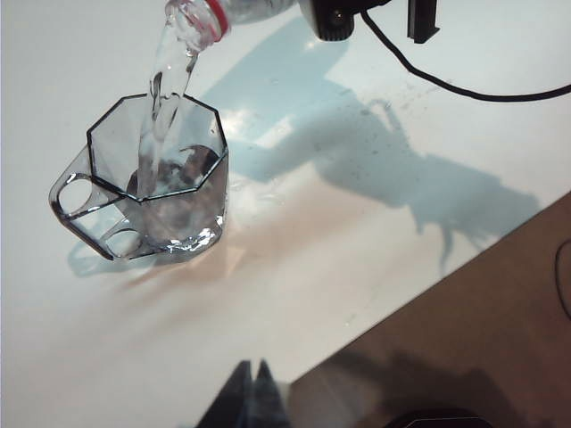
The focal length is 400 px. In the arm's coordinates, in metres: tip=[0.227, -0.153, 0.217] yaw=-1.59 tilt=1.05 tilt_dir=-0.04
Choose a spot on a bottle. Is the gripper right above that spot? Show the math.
Bottle: pixel (201, 22)
Where the gripper would land: below the picture
Offset right in the picture ≈ -0.042 m
Offset up in the picture ≈ 0.183 m
Picture right, in the arm's axes = (cos(yaw), sin(yaw)) = (cos(-1.59), sin(-1.59)) = (-0.019, -1.000)
Picture up, in the arm's axes = (-sin(yaw), cos(yaw)) = (1.000, -0.019)
Move = offset right × picture right + offset up × picture up = -0.042 × (-0.019, -1.000) + 0.183 × (1.000, -0.019) = (0.184, 0.039) m
New position = tip + move = (0.227, -0.153) + (0.184, 0.039) = (0.411, -0.114) m
Length of the move = √(0.184² + 0.039²) = 0.188 m
Lined up (within 0.02 m)? 0.188 ≥ 0.02, so no
